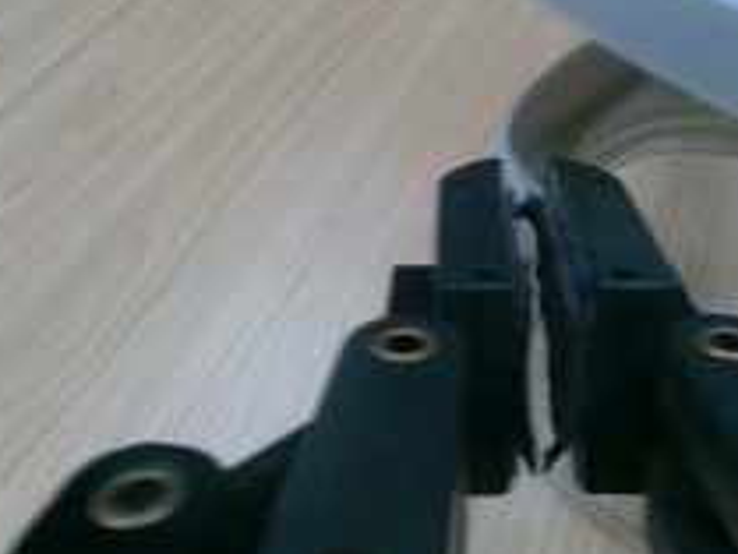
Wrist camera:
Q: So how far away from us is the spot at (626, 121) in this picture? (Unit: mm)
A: 174mm
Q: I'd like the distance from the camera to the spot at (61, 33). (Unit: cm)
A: 36.7cm
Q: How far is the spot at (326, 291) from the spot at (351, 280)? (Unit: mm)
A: 9mm
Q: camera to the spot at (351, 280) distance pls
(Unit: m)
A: 0.253m
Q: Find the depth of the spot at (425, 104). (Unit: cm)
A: 30.0cm
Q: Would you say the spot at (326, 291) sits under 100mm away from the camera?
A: nope
